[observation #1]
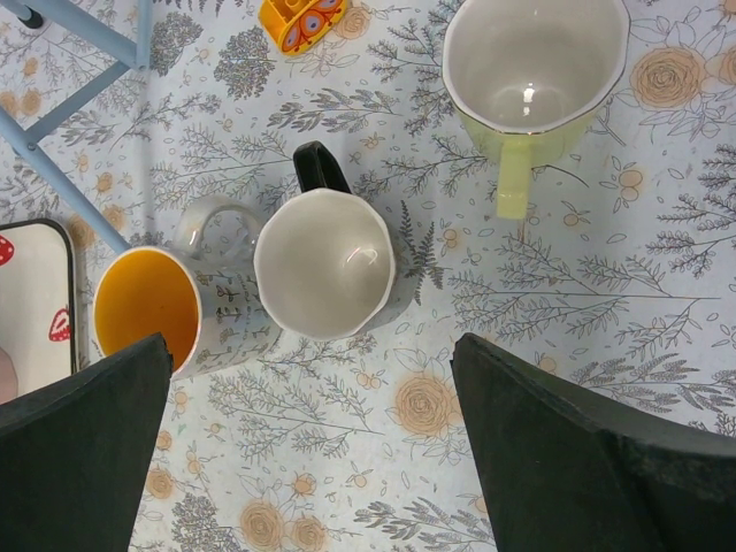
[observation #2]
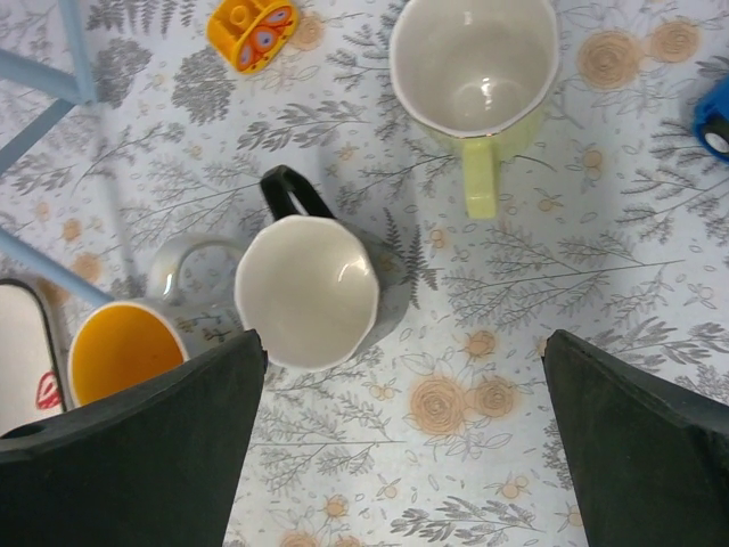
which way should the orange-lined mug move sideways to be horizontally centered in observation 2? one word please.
right
